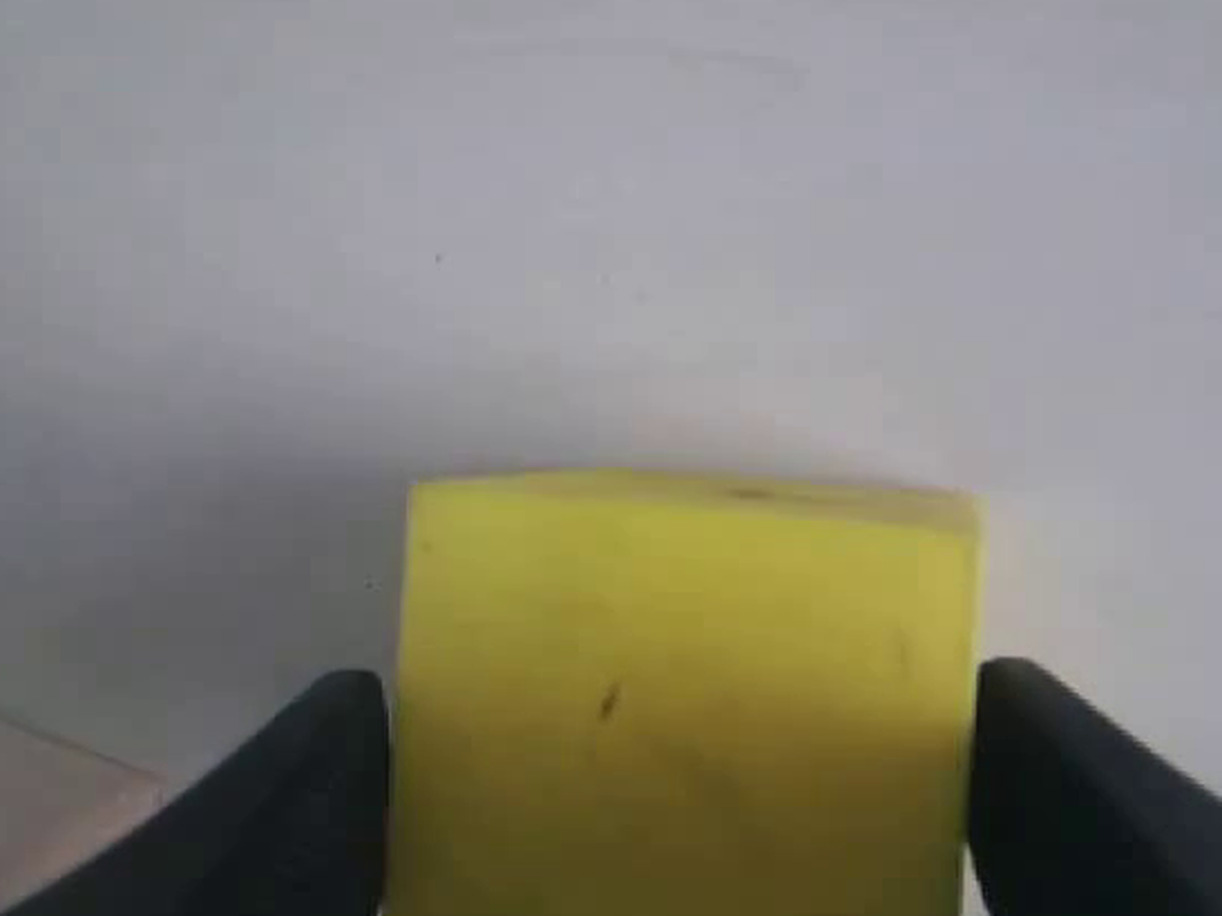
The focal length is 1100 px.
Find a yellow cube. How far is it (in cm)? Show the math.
Position in the image: (684, 698)
Edges: (396, 740), (965, 771)
Size in the image = sqrt((965 - 396)^2 + (771 - 740)^2) = 570 px
Physical size ≈ 5.6 cm
Depth = focal length * physical size / size in the image = 1100 * 5.6 / 570 = 10.8 cm
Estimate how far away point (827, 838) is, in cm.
10.2
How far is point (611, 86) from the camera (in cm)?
17.2
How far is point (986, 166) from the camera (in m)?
0.157
